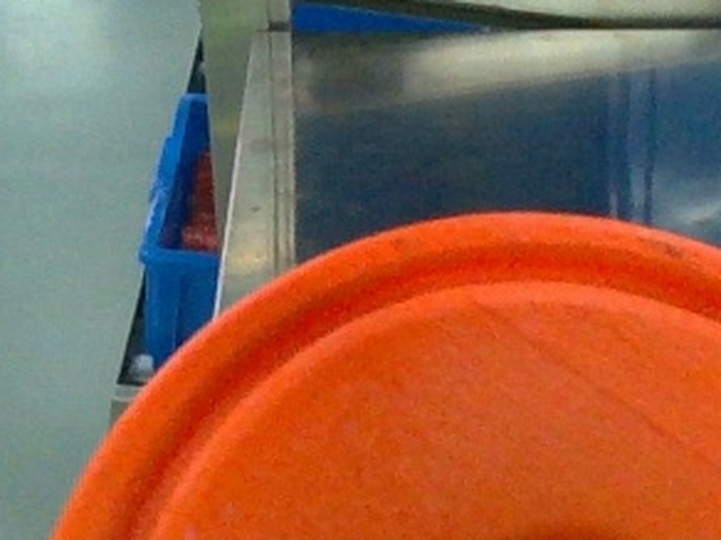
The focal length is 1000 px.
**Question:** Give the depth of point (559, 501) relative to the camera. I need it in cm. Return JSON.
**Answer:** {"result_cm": 8.0}

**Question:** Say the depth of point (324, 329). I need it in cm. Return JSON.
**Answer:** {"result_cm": 8.4}

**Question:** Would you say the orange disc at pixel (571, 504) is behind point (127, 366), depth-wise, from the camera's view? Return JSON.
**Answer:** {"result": false}

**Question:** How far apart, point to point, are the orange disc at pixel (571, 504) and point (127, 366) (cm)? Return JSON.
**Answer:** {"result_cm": 110.8}

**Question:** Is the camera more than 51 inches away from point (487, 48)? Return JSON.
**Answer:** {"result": false}

